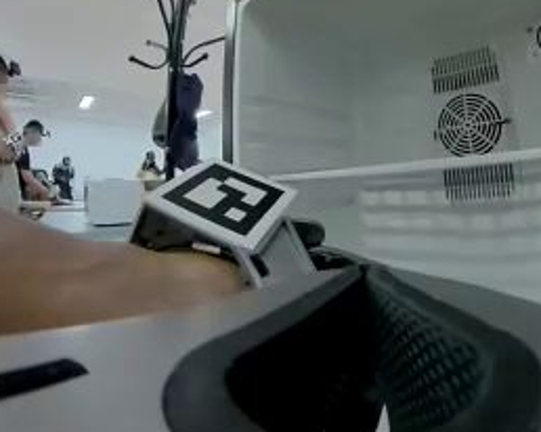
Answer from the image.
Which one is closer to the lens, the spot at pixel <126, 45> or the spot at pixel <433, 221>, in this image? The spot at pixel <433, 221>.
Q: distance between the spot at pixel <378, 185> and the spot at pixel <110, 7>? Approx. 557.3 cm.
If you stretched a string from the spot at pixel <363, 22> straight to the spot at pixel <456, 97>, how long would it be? Approx. 16.4 cm.
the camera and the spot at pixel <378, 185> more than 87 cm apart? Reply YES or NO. NO.
